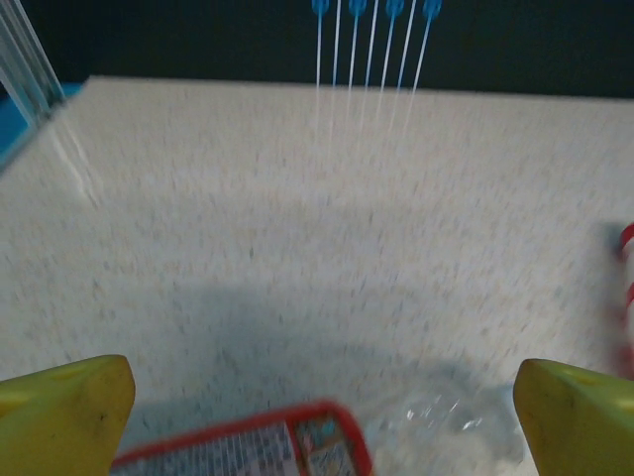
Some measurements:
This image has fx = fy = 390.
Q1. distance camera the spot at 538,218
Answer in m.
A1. 0.302 m

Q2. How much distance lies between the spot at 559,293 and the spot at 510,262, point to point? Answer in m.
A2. 0.036 m

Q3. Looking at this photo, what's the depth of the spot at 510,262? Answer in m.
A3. 0.273 m

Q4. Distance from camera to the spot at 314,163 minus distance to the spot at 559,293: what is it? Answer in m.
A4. 0.085 m

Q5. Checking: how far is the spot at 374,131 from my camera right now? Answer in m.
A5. 0.376 m

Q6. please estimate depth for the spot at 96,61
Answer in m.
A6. 0.426 m

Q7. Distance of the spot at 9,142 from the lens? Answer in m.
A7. 0.372 m

